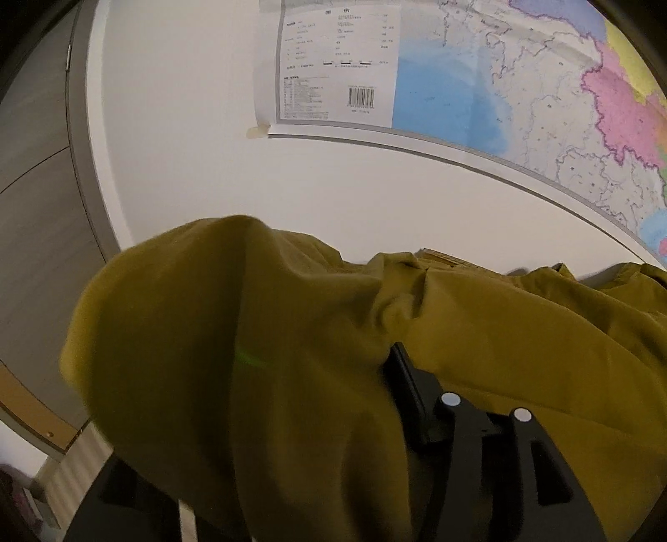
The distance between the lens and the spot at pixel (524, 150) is fifteen centimetres.
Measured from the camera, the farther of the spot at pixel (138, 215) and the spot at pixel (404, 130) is the spot at pixel (138, 215).
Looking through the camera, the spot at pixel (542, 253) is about nineteen centimetres away.
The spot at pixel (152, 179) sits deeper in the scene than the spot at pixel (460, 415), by thirty-seven centimetres.
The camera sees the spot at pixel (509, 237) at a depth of twenty-one centimetres.
